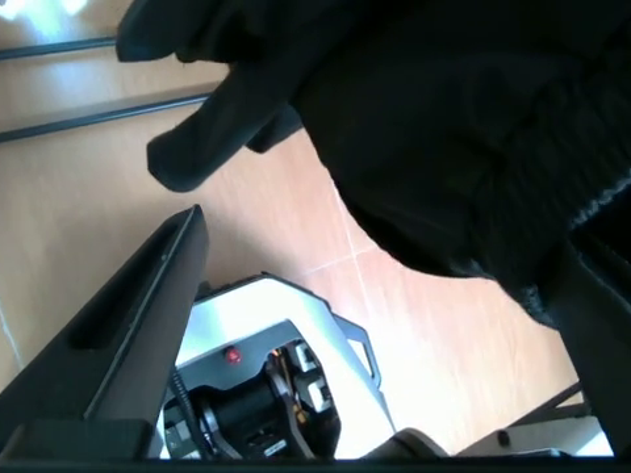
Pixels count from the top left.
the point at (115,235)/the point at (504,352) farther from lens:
the point at (504,352)
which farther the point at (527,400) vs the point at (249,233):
the point at (527,400)
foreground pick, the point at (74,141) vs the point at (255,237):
the point at (74,141)
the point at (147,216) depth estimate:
103.6 centimetres
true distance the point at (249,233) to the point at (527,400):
116.7 centimetres
